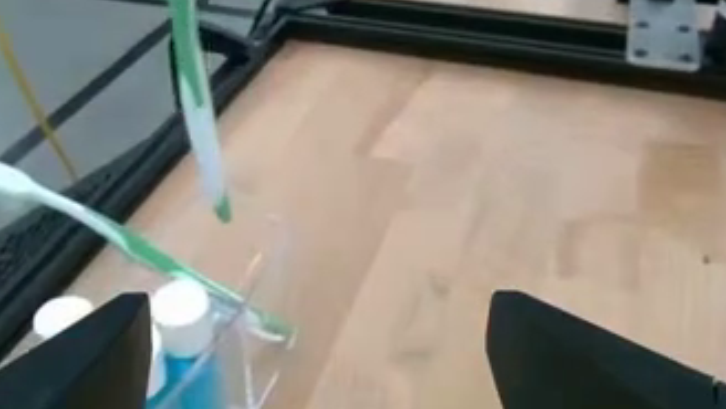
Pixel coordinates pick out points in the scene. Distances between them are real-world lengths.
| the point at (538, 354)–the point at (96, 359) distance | 0.055 m |
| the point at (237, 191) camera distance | 0.470 m |
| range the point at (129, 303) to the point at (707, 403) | 0.069 m |
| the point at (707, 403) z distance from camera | 0.075 m |
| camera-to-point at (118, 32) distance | 2.497 m |
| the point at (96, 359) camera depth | 0.077 m |
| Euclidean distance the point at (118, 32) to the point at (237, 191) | 2.268 m |
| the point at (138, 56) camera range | 2.353 m |
